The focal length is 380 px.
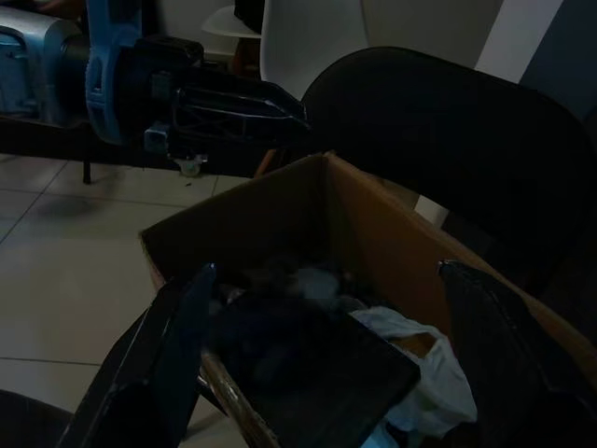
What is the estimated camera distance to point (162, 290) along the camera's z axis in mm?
89

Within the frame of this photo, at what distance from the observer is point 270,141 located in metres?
0.20

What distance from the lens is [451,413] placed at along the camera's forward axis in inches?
15.10

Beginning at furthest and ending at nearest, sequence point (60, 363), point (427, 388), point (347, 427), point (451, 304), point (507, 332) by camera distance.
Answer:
point (60, 363) → point (427, 388) → point (347, 427) → point (451, 304) → point (507, 332)

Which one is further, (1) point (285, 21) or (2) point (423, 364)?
(1) point (285, 21)

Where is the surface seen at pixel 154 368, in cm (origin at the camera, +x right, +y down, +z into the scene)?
(-2.6, 2.7, 6.9)

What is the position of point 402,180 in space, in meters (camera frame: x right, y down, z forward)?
(0.151, -0.054, 0.545)

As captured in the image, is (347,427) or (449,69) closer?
(347,427)

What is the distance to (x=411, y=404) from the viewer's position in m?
0.38

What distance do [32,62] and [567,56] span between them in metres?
0.59

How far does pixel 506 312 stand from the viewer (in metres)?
0.08

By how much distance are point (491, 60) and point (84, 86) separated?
0.60m

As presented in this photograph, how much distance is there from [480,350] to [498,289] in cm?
1.4

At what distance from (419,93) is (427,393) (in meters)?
0.37

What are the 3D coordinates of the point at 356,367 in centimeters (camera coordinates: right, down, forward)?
(5.3, 13.3, 33.7)

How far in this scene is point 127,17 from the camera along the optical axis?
0.570 feet

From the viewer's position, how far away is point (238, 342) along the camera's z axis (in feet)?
1.15

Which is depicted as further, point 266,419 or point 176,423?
point 266,419

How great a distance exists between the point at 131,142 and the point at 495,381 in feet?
0.62

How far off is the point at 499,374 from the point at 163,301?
72 millimetres

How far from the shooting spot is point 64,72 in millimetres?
182

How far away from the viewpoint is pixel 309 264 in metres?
0.64

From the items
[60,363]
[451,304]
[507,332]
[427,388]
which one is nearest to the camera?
[507,332]
